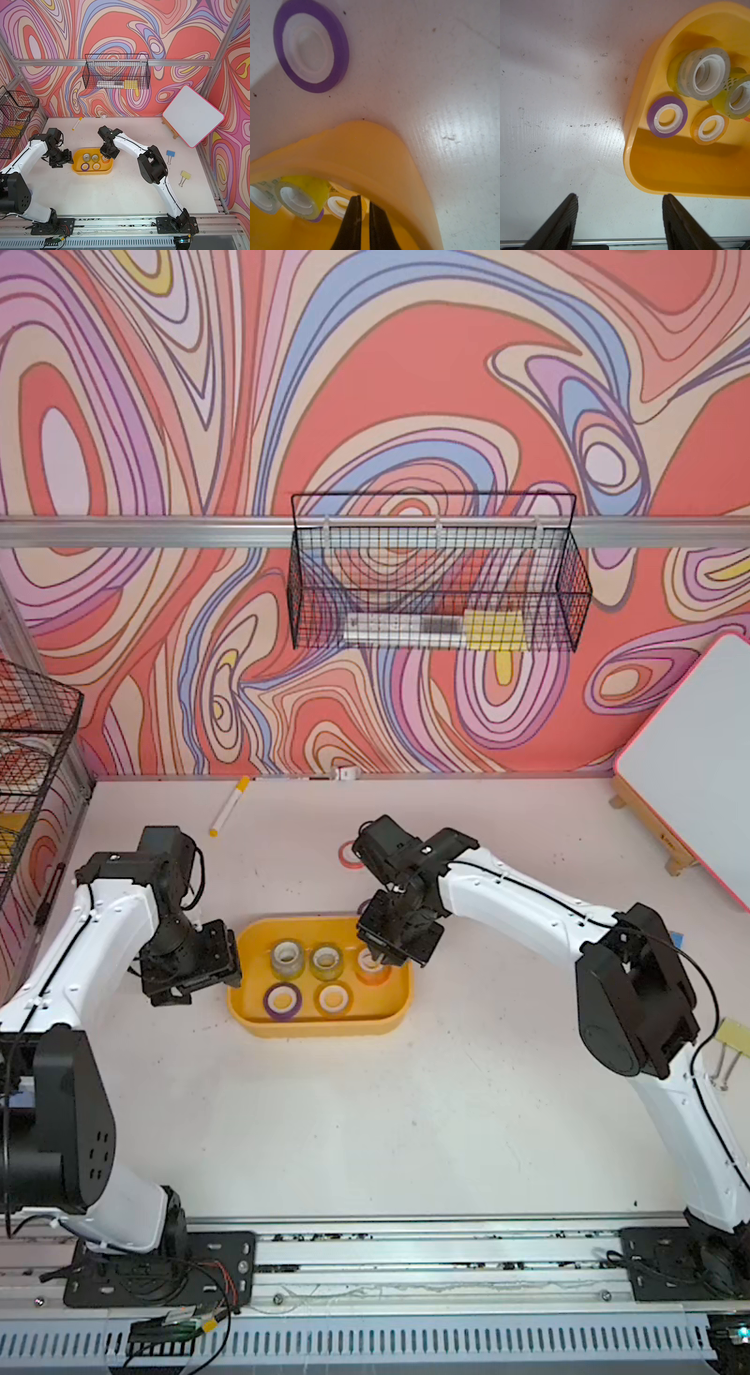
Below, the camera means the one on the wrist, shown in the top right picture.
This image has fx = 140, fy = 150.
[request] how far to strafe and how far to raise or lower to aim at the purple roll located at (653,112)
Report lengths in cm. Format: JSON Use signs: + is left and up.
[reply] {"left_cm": -4.5, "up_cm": 1.9}
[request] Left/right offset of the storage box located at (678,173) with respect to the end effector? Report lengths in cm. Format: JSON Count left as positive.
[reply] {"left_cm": -8.0}
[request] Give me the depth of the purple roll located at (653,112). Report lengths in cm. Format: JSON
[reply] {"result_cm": 17.7}
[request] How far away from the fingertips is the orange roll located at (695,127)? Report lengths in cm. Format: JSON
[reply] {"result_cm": 15.5}
